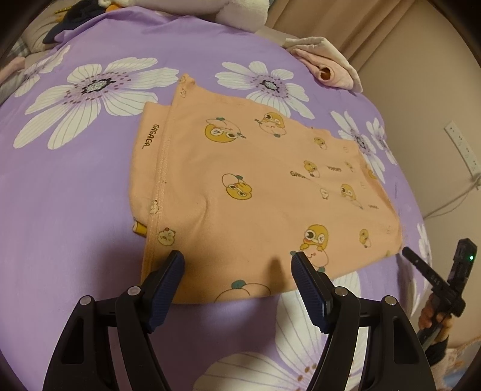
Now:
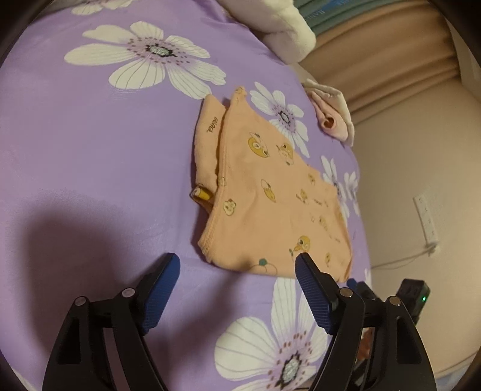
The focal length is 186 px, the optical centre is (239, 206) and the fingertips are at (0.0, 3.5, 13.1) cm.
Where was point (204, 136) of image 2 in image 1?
[138, 155]
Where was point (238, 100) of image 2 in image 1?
[185, 91]
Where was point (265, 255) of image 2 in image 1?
[240, 275]
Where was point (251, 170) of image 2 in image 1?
[204, 170]
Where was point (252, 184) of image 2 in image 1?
[199, 192]
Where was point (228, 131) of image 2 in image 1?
[170, 134]
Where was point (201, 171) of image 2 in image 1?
[133, 202]
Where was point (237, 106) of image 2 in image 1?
[184, 98]
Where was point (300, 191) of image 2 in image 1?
[303, 164]
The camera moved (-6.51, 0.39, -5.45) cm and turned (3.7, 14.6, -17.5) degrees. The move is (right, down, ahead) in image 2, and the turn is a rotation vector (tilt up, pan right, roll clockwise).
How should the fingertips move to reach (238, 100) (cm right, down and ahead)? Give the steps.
Match in image 1: (185, 91)
Lens distortion: large, but it has little effect on this depth
Without the rotation = (185, 91) rotated by (-3.7, -14.6, 17.5) degrees = (172, 79)
Disparity in x = 172 - 238 = -66 px
Pixels from centre = 172 - 239 = -67 px
Depth = (focal length * move right - pixels from centre * move ahead) / disparity = (186 * (-6.51) - (-67) * (-5.45)) / (-66) = (-1210.86 - 365.15) / (-66) = -1576.01 / (-66) = 23.9 cm
Right of the camera ≈ -0.1 cm
Down from the camera ≈ -15.4 cm
From the fingertips = (right, down, depth) - fingertips = (-0.1, -15.4, 23.9) - (0.0, 3.5, 13.1) = (-0.1, -18.9, 10.8) cm
Would the fingertips close on that exact spot? no
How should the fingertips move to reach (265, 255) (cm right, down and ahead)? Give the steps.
Match in image 1: (240, 275)
Lens distortion: small
Without the rotation = (240, 275) rotated by (-3.7, -14.6, 17.5) degrees = (167, 282)
Disparity in x = 167 - 265 = -98 px
Pixels from centre = 167 - 239 = -72 px
Depth = (focal length * move right - pixels from centre * move ahead) / disparity = (186 * (-6.51) - (-72) * (-5.45)) / (-98) = (-1210.86 - 392.4) / (-98) = -1603.26 / (-98) = 16.4 cm
Right of the camera = (x - centre x) * depth / focal length = (265 - 239) * 16.4 / 186 = 2.3 cm
Down from the camera = (y - centre y) * depth / focal length = (255 - 206) * 16.4 / 186 = 4.3 cm
From the fingertips = (right, down, depth) - fingertips = (2.3, 4.3, 16.4) - (0.0, 3.5, 13.1) = (2.3, 0.8, 3.3) cm
Would the fingertips close on that exact spot? no
